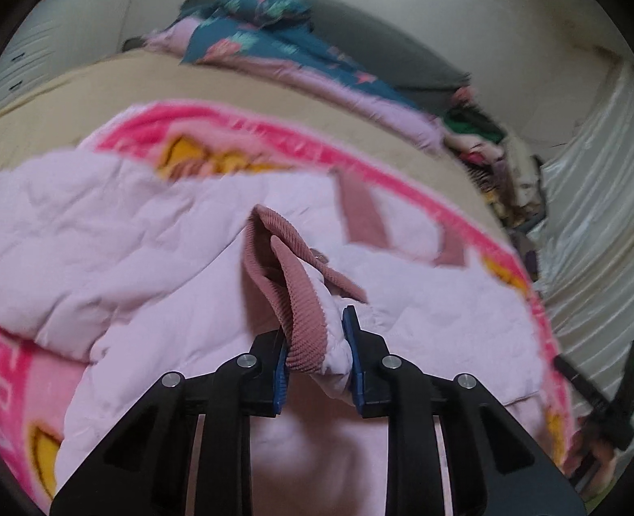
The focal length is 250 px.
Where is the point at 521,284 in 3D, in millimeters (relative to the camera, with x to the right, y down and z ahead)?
(531, 71, 483)

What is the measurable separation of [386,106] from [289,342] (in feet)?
3.607

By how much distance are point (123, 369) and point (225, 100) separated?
0.637 m

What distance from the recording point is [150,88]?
1.439 ft

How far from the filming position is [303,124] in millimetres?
574

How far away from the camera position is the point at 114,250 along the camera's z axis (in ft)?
0.433

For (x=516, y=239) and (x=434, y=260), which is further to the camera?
(x=516, y=239)

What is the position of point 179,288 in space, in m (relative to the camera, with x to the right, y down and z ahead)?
(-0.091, 0.021, 0.147)

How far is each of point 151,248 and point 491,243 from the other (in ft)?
2.400

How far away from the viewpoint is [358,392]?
0.218ft

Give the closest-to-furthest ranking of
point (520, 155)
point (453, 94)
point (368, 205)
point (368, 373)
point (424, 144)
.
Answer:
point (368, 373) < point (368, 205) < point (424, 144) < point (520, 155) < point (453, 94)

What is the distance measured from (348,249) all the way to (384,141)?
0.706 metres

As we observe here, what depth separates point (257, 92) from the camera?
0.638m

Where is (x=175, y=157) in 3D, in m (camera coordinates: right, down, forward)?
(-0.187, -0.131, 0.271)

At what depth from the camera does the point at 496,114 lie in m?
1.522

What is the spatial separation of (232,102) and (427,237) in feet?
1.828

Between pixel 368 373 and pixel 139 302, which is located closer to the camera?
pixel 368 373

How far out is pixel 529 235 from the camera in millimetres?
1352

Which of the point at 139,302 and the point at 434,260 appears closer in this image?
the point at 139,302

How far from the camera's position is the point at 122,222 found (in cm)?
14.8

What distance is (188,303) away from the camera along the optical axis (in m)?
0.144

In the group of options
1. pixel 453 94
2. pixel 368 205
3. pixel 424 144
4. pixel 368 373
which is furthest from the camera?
pixel 453 94

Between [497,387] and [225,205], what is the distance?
32.0 centimetres
